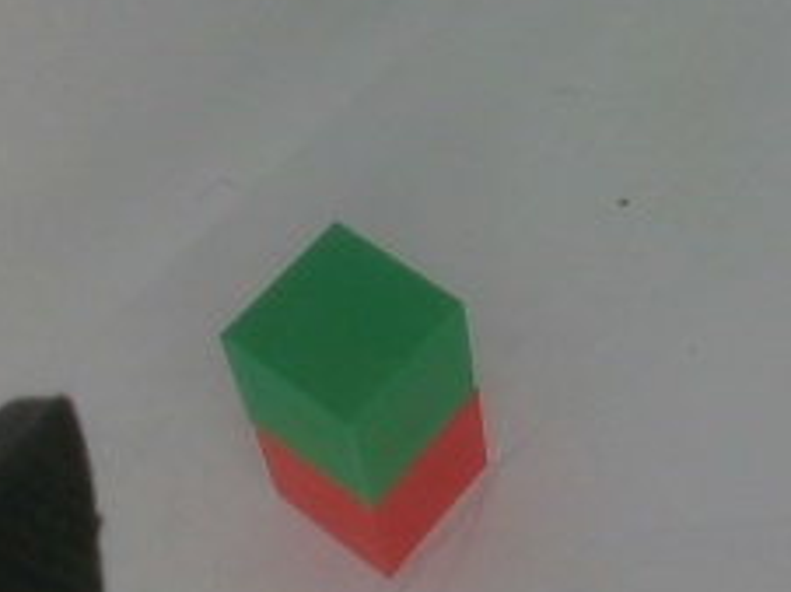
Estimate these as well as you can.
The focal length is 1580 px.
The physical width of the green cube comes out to 0.065 m.
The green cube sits 0.436 m from the camera.
